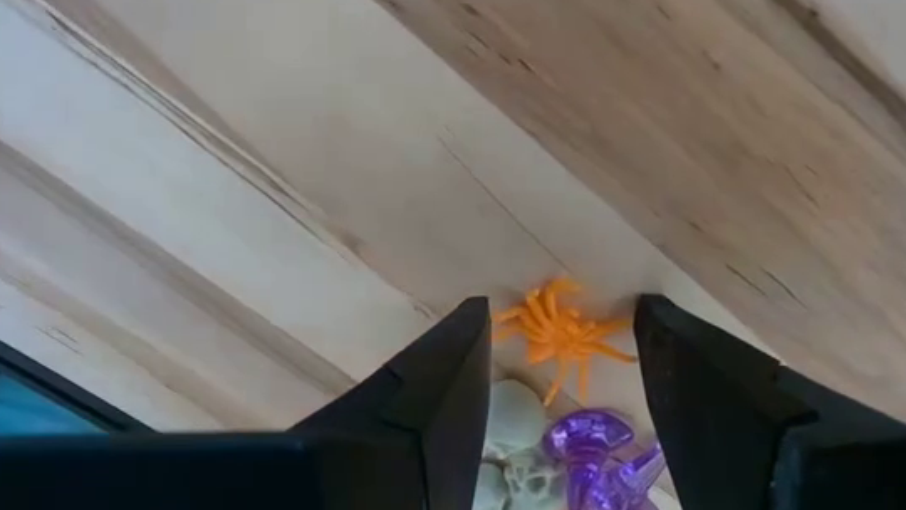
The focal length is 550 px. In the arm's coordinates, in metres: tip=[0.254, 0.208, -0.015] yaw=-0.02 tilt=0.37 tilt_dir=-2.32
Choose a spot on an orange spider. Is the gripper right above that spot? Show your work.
Orange spider: pixel (562, 334)
Spot straight below the gripper: (573, 317)
Gap right in the picture ≈ -0.001 m
Gap up in the picture ≈ 0.000 m
Picture right, in the arm's axes = (cos(yaw), sin(yaw)) = (cos(-0.02), sin(-0.02)) = (1.000, -0.020)
Picture up, in the arm's axes = (-sin(yaw), cos(yaw)) = (0.020, 1.000)
Move = gap right × picture right + gap up × picture up = -0.001 × (1.000, -0.020) + 0.000 × (0.020, 1.000) = (-0.001, 0.000) m
Goal = tip + move = (0.254, 0.208) + (-0.001, 0.000) = (0.253, 0.208) m
Distance to move = √((-0.001)² + 0.000²) = 0.001 m
Lined up (within 0.02 m)? 0.001 < 0.02, so yes
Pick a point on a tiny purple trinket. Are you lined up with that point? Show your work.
Tiny purple trinket: pixel (609, 483)
Spot straight below the gripper: (573, 317)
Gap right in the picture ≈ 0.013 m
Gap up in the picture ≈ -0.042 m
Picture right, in the arm's axes = (cos(yaw), sin(yaw)) = (cos(-0.02), sin(-0.02)) = (1.000, -0.020)
Picture up, in the arm's axes = (-sin(yaw), cos(yaw)) = (0.020, 1.000)
Move = gap right × picture right + gap up × picture up = 0.013 × (1.000, -0.020) + (-0.042) × (0.020, 1.000) = (0.012, -0.042) m
Goal = tip + move = (0.254, 0.208) + (0.012, -0.042) = (0.266, 0.166) m
Distance to move = √(0.012² + (-0.042)²) = 0.044 m
Lined up (within 0.02 m)? 0.044 ≥ 0.02, so no
